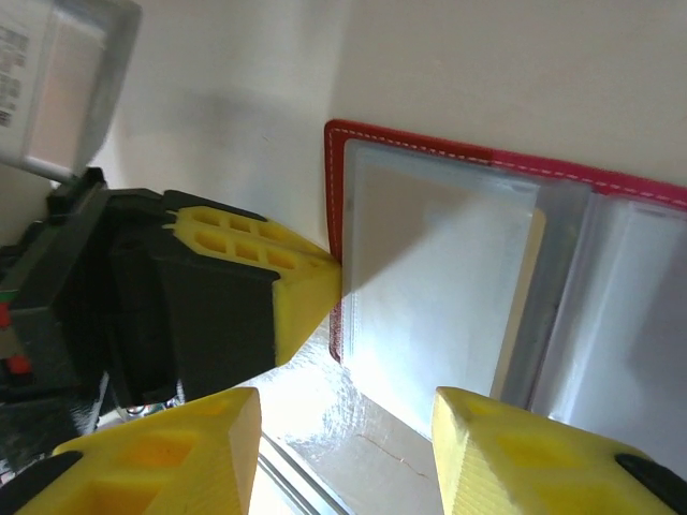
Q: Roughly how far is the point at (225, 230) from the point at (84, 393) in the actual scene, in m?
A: 0.064 meters
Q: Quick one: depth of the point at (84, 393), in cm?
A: 10.6 centimeters
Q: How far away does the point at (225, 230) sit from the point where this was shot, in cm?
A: 14.6 centimeters
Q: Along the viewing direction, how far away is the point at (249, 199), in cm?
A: 19.9 centimeters
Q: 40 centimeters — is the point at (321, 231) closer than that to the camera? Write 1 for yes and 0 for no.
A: 1
